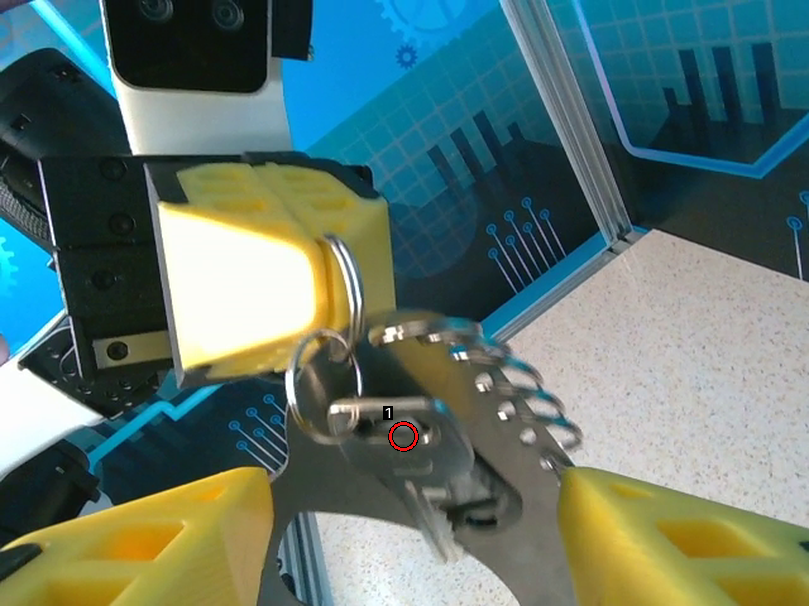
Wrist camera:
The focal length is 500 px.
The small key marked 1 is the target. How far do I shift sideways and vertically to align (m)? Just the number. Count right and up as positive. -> -0.002, +0.013
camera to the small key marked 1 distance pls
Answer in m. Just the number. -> 0.088
